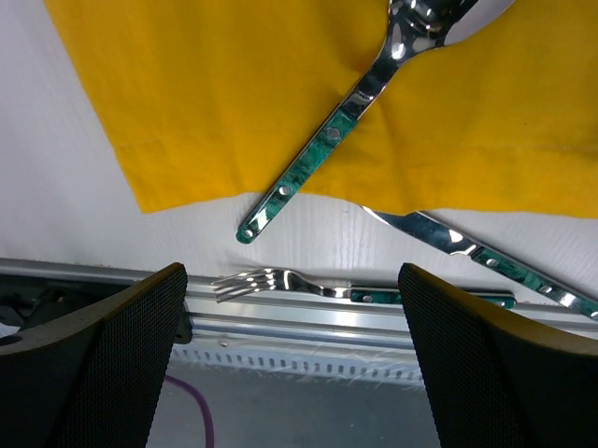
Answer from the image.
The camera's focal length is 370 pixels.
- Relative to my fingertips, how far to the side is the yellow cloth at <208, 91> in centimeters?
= left 4.0
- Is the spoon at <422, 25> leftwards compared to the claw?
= No
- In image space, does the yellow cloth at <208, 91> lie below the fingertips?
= No
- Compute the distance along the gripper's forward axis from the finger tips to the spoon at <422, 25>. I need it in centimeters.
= 7.0
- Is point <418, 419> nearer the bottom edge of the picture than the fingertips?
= Yes
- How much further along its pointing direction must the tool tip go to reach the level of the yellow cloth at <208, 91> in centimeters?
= 8.2
